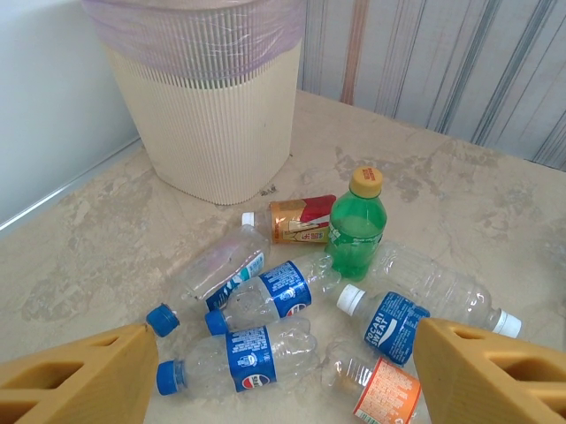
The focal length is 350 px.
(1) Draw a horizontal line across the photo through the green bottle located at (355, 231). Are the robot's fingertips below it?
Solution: Yes.
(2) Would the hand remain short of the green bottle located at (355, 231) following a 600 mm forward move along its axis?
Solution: No.
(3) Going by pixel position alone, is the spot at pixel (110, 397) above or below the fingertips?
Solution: Below.
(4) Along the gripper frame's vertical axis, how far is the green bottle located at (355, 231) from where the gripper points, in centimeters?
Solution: down: 11.1
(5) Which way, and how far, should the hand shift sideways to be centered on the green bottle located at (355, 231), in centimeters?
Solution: right: 7.9
